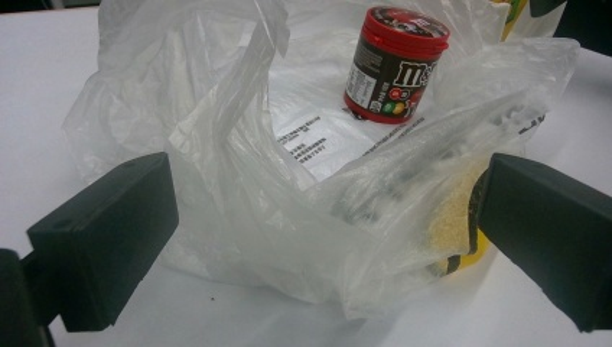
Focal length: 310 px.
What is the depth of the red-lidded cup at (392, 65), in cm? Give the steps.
Real size ≈ 5.7 cm
Opposite edges: (356, 55), (428, 76)
Size in the image = √((428 − 356)² + (76 − 55)²) = 75 px
Distance from the camera = focal length × real size / size in the image = 310 × 5.7 / 75 = 23.6 cm
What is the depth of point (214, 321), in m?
0.134
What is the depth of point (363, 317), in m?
0.145
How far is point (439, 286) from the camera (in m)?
0.164
